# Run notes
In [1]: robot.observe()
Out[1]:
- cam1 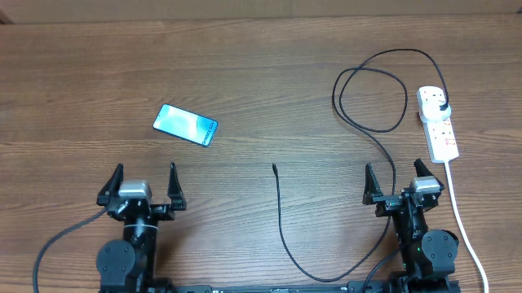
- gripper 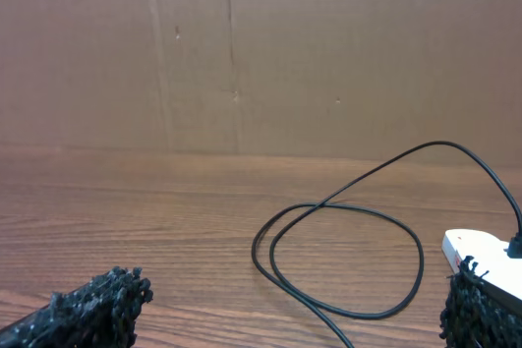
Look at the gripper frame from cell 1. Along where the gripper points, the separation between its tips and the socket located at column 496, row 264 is 15.5 cm.
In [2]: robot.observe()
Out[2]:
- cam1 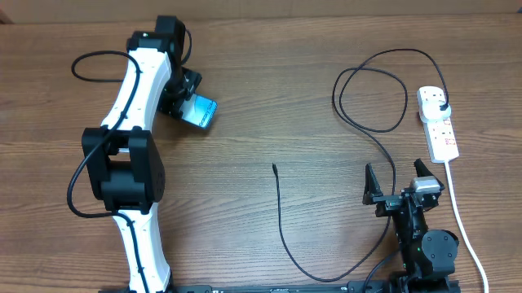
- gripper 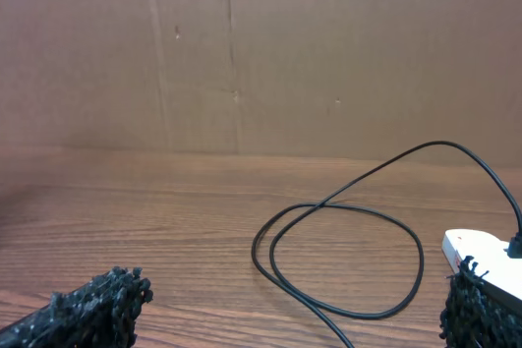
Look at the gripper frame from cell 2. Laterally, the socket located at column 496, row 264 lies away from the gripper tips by 18.0 cm right.
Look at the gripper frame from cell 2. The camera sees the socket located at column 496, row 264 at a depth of 28.6 cm.
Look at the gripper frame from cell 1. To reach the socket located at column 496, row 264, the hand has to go right.
